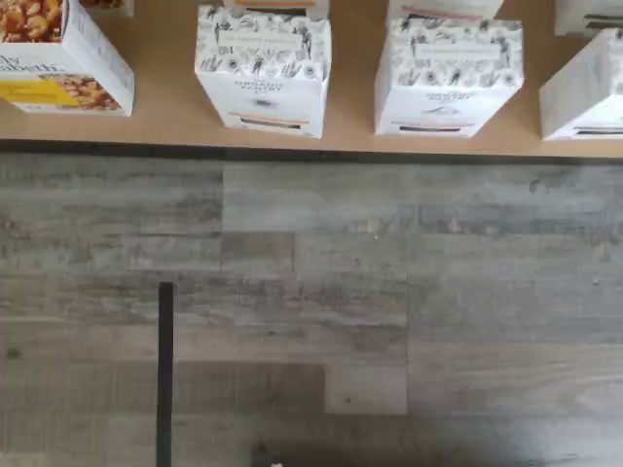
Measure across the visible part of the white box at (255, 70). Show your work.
Physical span ≈ 12.3 cm
Edges: (195, 64), (328, 79)
Apparent span = √((328 − 195)² + (79 − 64)²) = 134 px
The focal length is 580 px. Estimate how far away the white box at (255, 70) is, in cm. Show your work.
Distance from the camera = focal length × physical span / apparent span = 580 × 12.3 / 134 = 53.2 cm
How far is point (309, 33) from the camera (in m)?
0.537
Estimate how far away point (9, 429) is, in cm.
76.0
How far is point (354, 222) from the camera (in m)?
0.783
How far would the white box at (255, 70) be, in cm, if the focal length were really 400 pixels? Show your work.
Distance from the camera = focal length × physical span / apparent span = 400 × 12.3 / 134 = 36.7 cm
